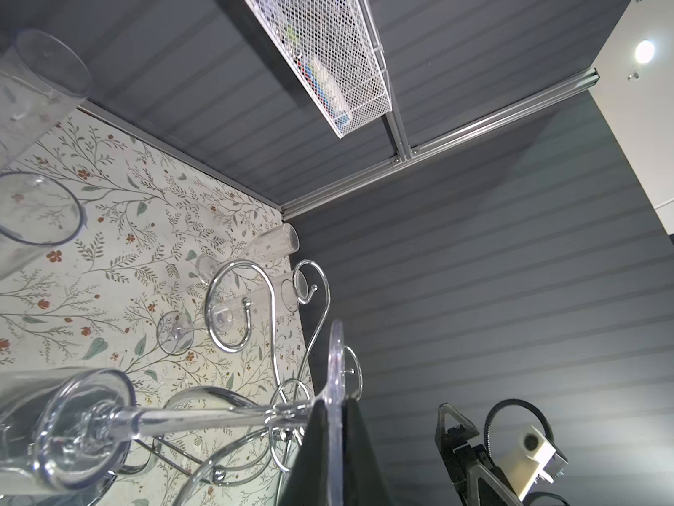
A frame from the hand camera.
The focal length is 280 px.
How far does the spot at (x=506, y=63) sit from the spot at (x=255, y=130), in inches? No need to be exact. 23 in
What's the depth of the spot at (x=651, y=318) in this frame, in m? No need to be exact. 0.64 m
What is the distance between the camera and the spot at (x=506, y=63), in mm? 642 mm
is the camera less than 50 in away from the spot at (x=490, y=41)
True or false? True
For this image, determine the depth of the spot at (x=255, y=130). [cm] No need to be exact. 65 cm
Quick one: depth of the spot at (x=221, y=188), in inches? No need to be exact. 29 in
